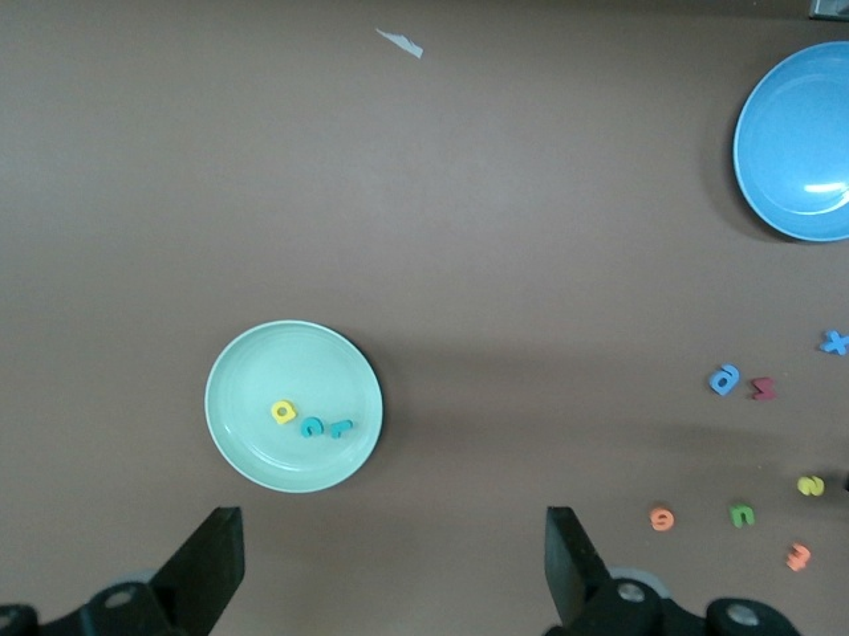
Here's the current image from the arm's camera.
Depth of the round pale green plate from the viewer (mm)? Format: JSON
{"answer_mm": 584}
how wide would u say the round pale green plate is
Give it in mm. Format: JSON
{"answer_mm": 197}
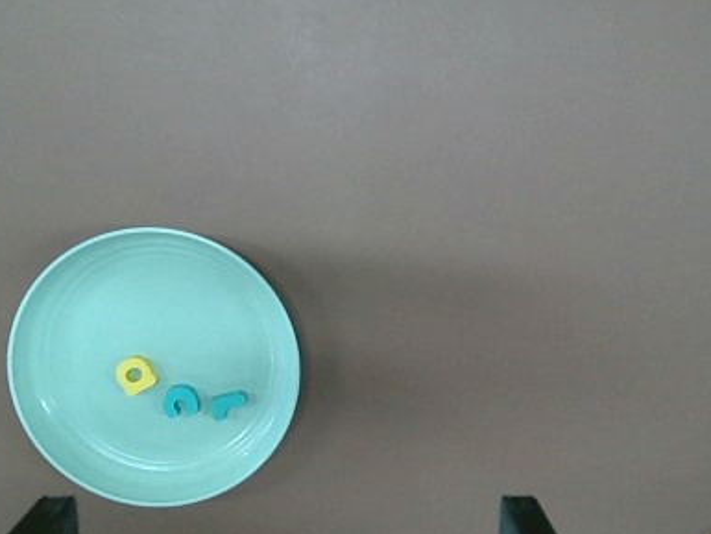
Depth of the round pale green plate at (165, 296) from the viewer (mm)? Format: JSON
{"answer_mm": 500}
